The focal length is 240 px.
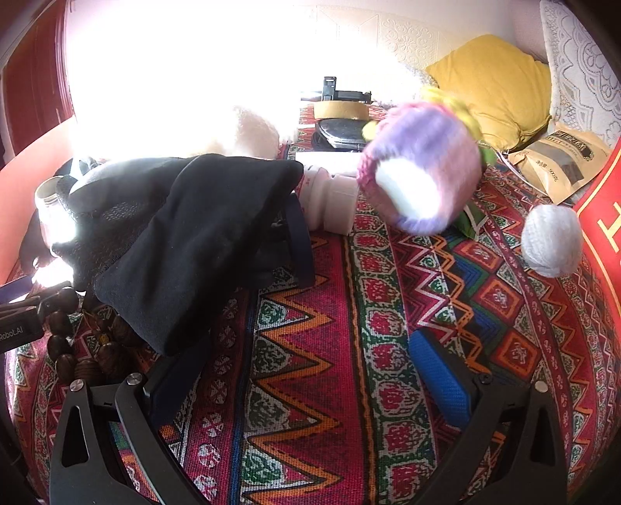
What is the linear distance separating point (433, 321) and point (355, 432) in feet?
0.217

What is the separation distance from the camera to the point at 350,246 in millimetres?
142

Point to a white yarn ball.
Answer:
(551, 241)

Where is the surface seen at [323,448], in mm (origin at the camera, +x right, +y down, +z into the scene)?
(6, 68, 65)

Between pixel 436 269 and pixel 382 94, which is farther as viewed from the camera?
pixel 382 94

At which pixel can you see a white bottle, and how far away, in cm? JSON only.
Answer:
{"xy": [330, 202], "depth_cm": 13.4}

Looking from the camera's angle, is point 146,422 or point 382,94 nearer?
point 146,422

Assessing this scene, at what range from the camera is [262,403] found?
78 mm

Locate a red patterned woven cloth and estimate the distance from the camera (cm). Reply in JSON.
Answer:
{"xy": [311, 350], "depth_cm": 9.5}

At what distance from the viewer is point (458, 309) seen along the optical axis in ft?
0.361

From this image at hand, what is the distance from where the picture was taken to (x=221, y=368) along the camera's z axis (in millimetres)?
87

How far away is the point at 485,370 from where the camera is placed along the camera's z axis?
8.3cm

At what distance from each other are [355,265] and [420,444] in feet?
0.317

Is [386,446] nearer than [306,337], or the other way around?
[386,446]

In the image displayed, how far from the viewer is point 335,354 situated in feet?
0.310

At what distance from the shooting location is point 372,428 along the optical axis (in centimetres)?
7.1

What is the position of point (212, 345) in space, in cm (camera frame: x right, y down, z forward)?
(-4.1, 3.8, 9.3)

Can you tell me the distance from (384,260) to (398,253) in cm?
1.2

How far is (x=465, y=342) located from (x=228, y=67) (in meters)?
0.753

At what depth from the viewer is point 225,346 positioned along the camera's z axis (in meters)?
0.094
